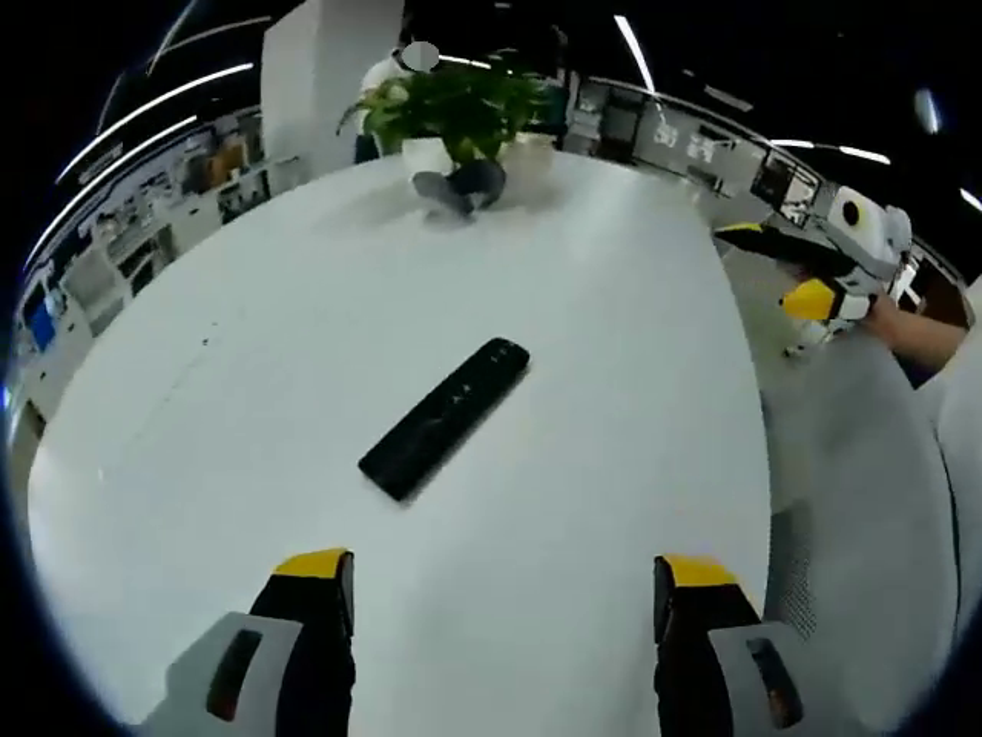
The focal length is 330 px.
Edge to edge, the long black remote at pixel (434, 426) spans 38 mm.
